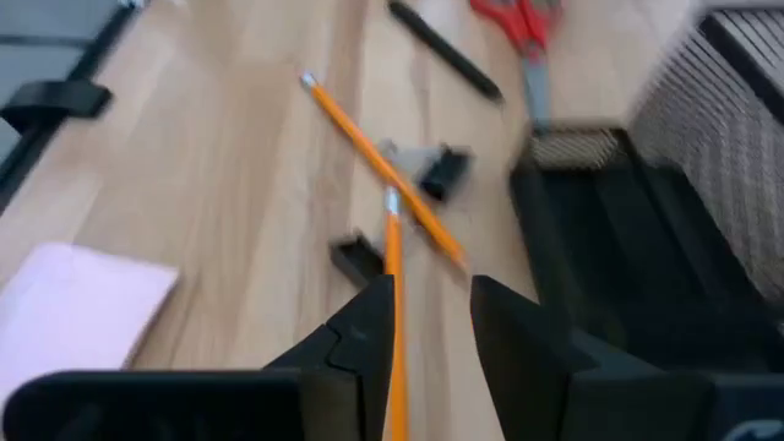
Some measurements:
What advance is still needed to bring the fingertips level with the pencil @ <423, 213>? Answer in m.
approximately 0.097 metres
